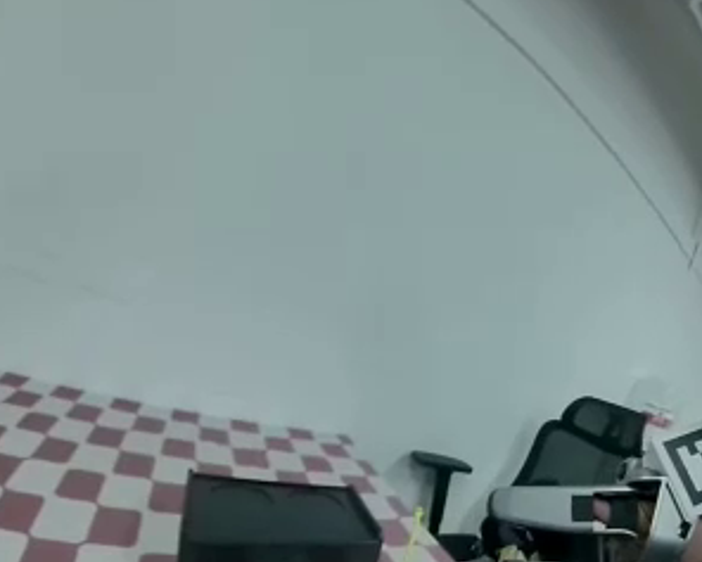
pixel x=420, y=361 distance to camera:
105 cm
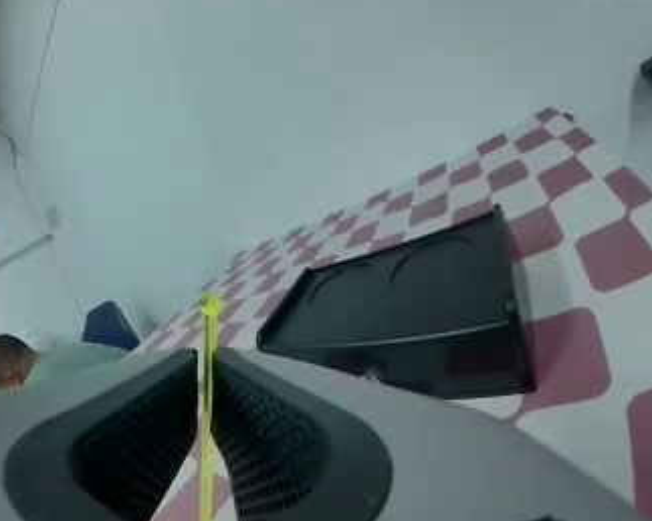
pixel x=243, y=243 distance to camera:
106 cm
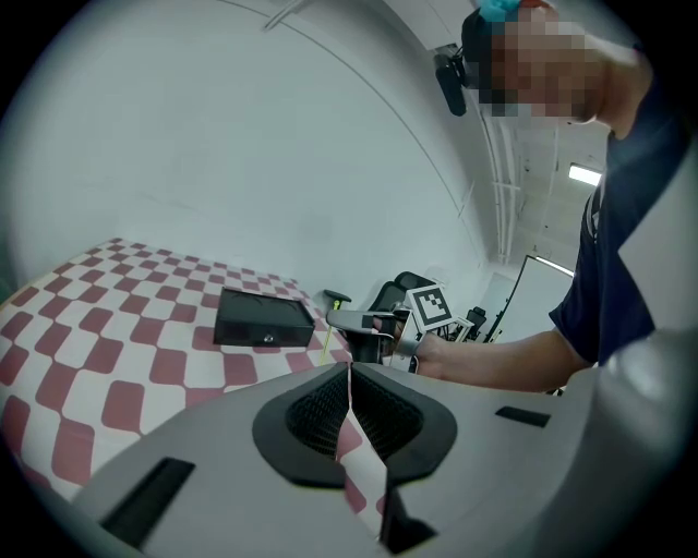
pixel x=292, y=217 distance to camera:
83 cm
